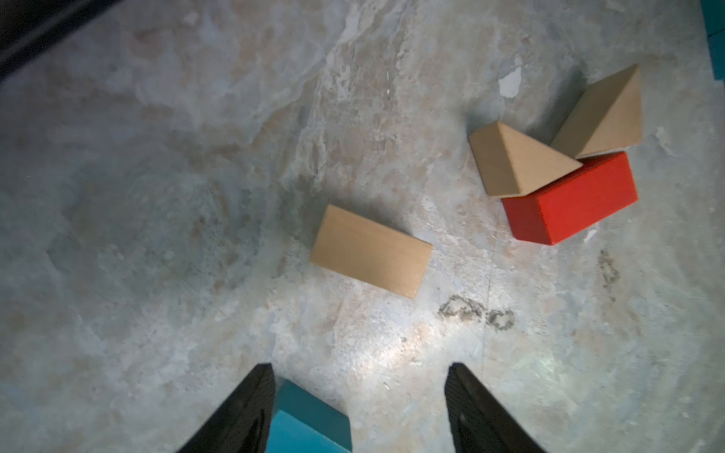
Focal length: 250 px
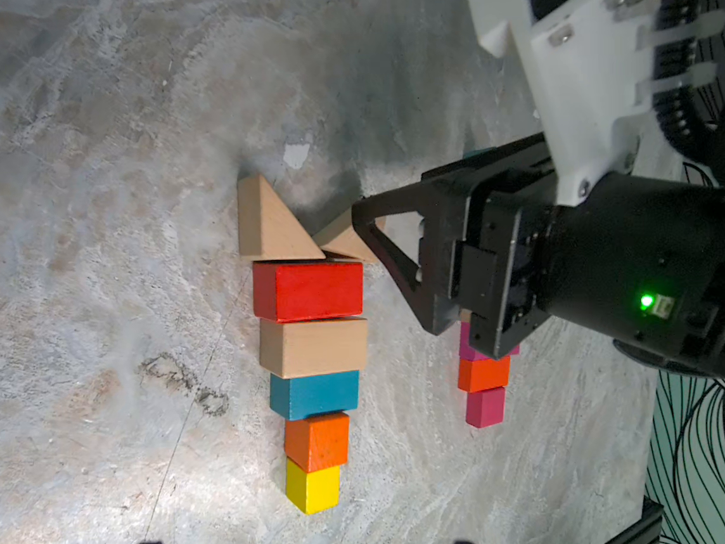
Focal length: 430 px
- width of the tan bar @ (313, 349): 2.9 cm.
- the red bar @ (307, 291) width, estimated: 3.0 cm.
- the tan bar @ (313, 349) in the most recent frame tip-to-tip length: 6.6 cm.
